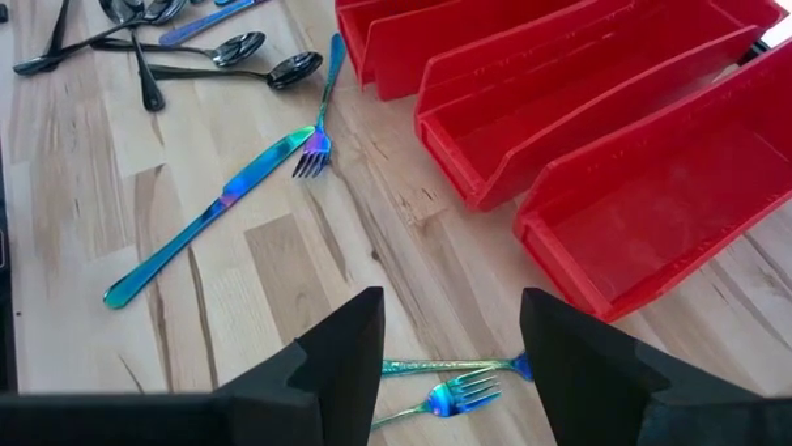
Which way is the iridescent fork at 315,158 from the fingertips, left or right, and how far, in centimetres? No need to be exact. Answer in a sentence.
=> The lateral offset of the iridescent fork at 315,158 from the gripper fingertips is 10 cm left.
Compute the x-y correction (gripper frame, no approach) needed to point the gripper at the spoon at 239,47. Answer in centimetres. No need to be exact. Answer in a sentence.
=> In the tool frame, pointing the fingers straight at the spoon at 239,47 calls for a shift of 20 cm left and 8 cm up.
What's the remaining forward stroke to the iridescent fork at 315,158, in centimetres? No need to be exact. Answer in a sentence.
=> The forward distance from the fingertips along the approach axis to the iridescent fork at 315,158 is 30 cm.
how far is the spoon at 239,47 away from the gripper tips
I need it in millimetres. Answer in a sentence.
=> Right now, the spoon at 239,47 is 442 mm from the gripper tips.
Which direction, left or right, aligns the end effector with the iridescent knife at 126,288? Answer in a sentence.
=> The iridescent knife at 126,288 is positioned to the gripper's left.
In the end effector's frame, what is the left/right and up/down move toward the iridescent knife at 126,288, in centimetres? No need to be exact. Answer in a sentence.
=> To line the gripper up with the iridescent knife at 126,288 in its own frame, it should move 24 cm left and 11 cm down.
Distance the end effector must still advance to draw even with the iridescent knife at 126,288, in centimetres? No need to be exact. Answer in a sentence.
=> Depth-wise, along the approach, the iridescent knife at 126,288 lies in front of the fingers by 21 cm.
